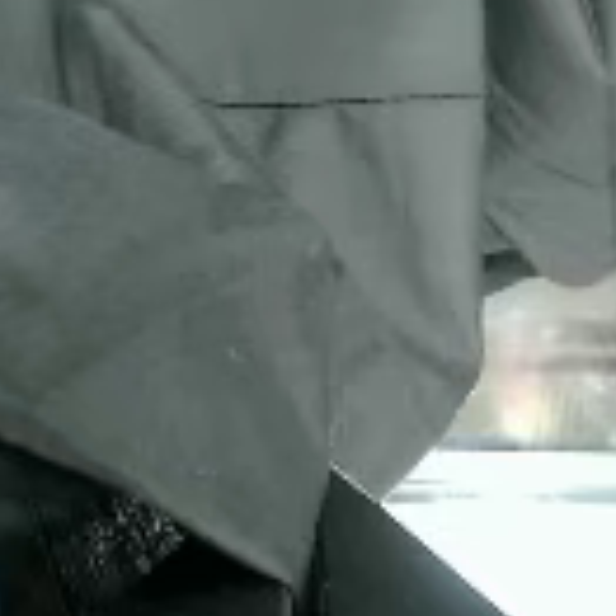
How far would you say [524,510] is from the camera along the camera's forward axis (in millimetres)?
401

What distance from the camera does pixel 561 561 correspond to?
0.405 m

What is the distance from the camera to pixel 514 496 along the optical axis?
1.313 feet

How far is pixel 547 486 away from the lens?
0.401m

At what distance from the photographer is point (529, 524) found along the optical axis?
0.402 meters

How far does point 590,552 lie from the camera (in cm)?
40.6

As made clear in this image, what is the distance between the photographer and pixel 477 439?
39.6 centimetres

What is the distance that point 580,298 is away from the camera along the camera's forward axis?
0.383m
